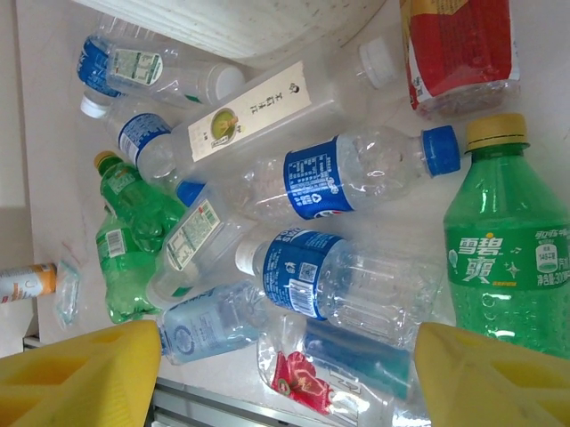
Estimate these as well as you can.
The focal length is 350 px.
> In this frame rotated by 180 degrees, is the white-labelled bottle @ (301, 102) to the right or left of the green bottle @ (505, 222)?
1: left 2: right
2
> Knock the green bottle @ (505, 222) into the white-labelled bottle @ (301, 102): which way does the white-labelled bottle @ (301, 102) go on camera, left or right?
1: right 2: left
2
